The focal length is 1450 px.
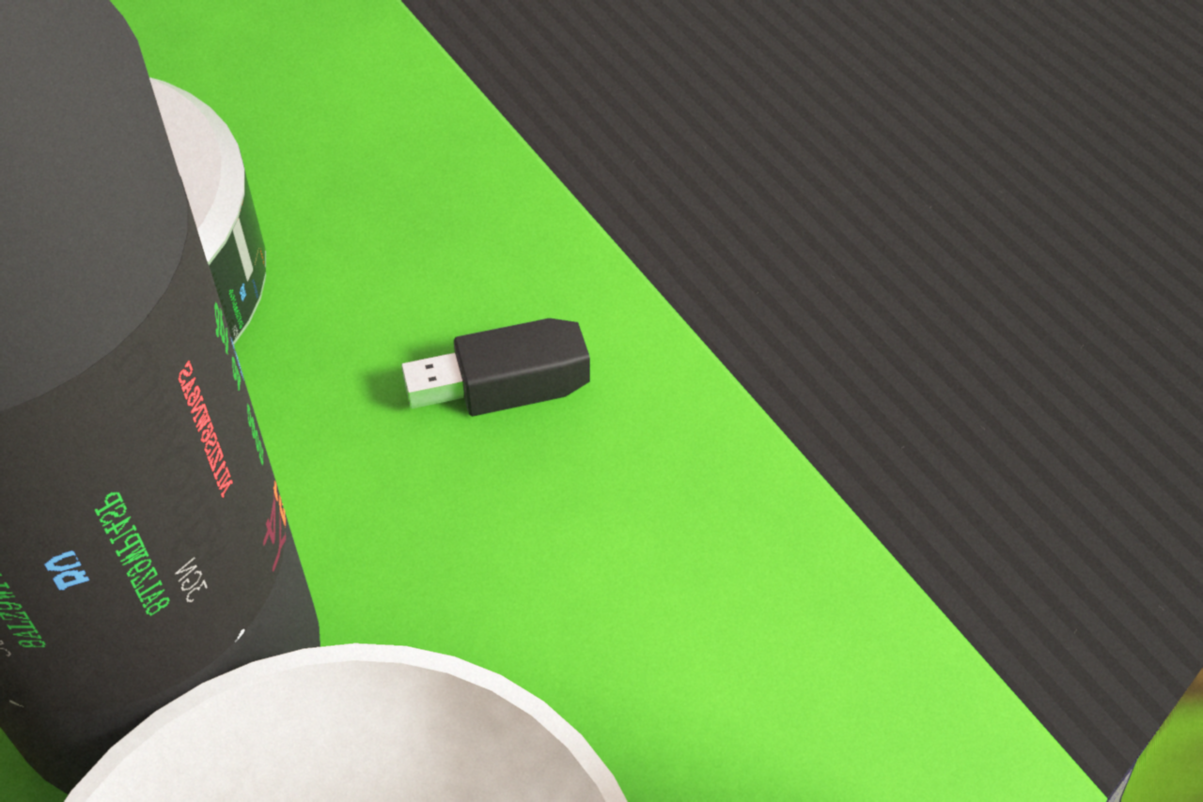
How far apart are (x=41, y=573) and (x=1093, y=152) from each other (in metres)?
1.414

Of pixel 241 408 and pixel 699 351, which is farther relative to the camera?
pixel 699 351

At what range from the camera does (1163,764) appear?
14.7 centimetres

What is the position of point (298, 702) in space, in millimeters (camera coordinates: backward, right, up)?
(-244, -51, -51)

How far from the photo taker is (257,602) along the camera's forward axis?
0.239 metres

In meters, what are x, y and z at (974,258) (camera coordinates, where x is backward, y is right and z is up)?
(-1.372, 0.353, 0.135)

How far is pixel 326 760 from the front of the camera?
0.821 feet

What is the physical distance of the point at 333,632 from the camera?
0.929 ft

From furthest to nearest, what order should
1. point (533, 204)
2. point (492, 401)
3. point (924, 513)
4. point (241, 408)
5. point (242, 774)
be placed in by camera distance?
point (924, 513)
point (533, 204)
point (492, 401)
point (242, 774)
point (241, 408)

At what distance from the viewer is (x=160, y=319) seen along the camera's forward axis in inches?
7.24

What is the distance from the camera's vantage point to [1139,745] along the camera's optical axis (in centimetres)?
107.4

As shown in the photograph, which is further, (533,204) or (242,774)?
(533,204)

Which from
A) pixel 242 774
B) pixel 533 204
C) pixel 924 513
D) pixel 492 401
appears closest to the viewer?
pixel 242 774

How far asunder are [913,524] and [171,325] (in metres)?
1.057

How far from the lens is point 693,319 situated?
4.347 ft

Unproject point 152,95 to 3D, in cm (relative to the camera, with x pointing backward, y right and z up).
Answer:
(-17.7, -5.5, 3.7)

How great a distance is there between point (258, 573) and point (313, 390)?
0.089m

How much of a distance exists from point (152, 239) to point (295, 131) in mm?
201

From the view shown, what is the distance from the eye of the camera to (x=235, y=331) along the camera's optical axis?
321 millimetres

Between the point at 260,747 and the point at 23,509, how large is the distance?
0.076m

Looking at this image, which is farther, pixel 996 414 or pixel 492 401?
pixel 996 414

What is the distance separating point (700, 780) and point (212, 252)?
14.6 cm

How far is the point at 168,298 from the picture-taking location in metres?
0.184
